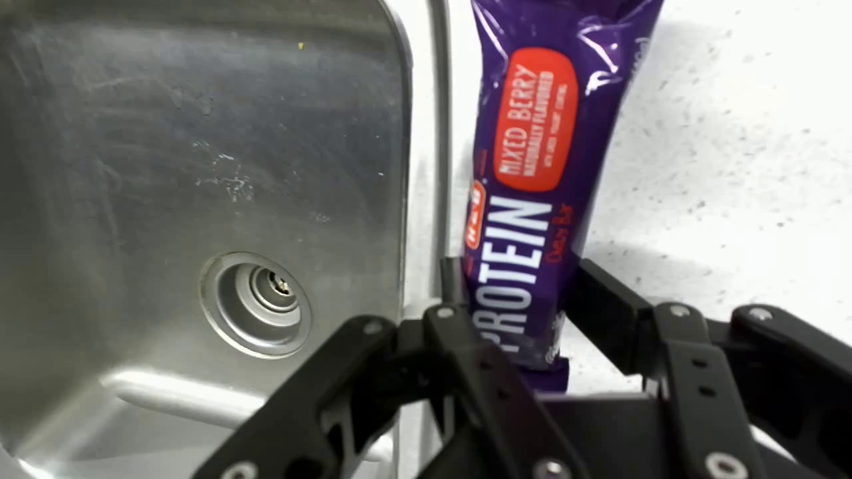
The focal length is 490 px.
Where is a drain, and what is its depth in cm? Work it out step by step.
Pixel: (255, 307)
Edges: (202, 277), (307, 333)
Apparent size = sqrt((307 - 202)^2 + (333 - 277)^2) = 119 px
Physical size: about 11.3 cm
Depth = focal length * physical size / apparent size = 490 * 11.3 / 119 = 46.5 cm
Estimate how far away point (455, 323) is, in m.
0.117
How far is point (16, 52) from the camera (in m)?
0.375
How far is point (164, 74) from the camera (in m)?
0.371
